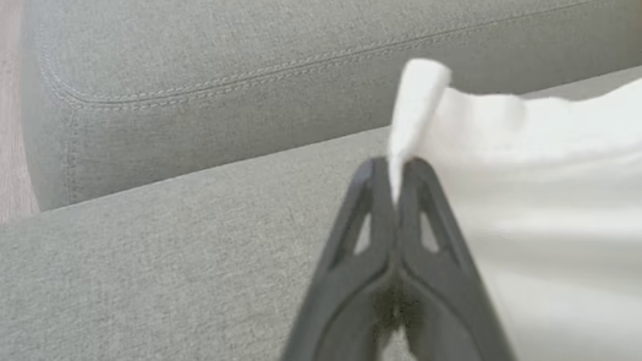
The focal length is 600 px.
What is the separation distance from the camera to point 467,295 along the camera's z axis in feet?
0.249

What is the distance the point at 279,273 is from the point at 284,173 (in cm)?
7.5

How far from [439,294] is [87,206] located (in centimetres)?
29.1

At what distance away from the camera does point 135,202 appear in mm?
327

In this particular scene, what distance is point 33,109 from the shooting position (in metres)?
0.467

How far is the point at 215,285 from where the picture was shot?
265 mm

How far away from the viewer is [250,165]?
1.133 feet

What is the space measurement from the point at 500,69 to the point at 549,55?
0.052 meters

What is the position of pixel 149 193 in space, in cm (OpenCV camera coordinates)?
(-9.0, 0.6, 33.3)

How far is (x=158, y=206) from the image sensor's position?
0.317 m

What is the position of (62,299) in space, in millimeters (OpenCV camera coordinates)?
(-107, 49, 270)

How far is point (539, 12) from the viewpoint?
1.608 ft

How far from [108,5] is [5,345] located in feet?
1.001

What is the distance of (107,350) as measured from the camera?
0.810 ft

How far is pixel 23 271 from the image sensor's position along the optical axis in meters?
0.288

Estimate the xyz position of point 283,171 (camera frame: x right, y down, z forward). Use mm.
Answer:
(-20, -5, 329)

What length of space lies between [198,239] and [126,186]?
173mm

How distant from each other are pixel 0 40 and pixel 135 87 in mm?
805
